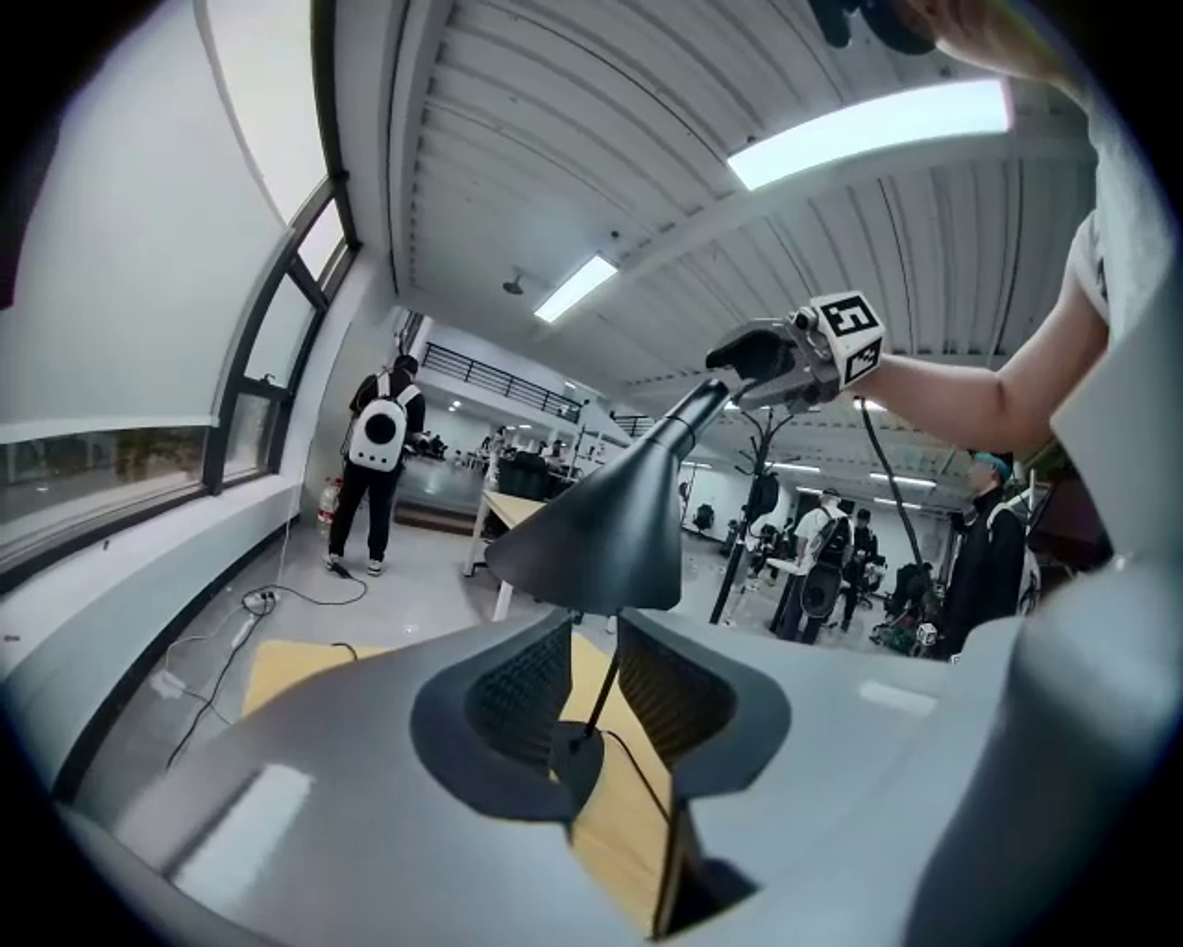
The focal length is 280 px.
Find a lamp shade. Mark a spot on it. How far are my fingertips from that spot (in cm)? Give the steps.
Where the fingertips would meet: pixel (606, 601), depth ≈ 11.0 cm
Lamp shade: pixel (601, 548), depth ≈ 16.9 cm
Ahead = object depth − fingertip depth = 16.9 − 11.0 = 5.9 cm
Right of the fingertips ≈ 0.1 cm
Down from the fingertips ≈ -0.7 cm
Straight-line distance = √(ahead² + right² + down²) = √(5.9² + 0.1² + (-0.7)²) = 5.9 cm
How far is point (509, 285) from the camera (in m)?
2.058
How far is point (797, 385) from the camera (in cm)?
25.3
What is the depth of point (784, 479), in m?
4.682
